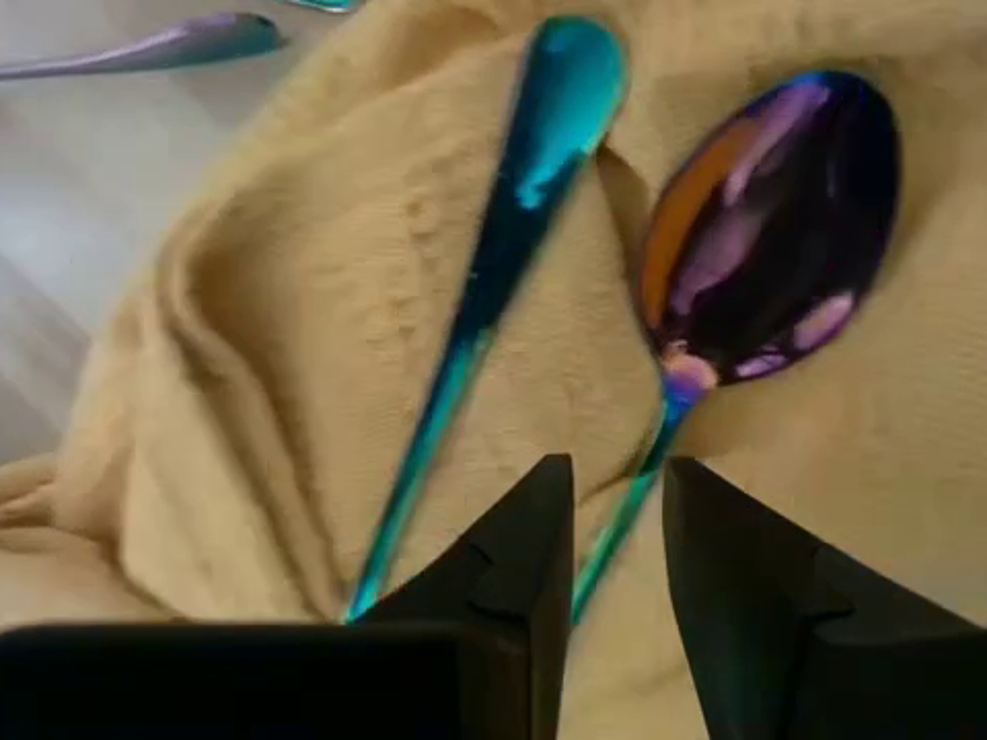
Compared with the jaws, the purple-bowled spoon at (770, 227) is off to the right.
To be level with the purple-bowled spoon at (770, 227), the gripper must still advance 1 in.
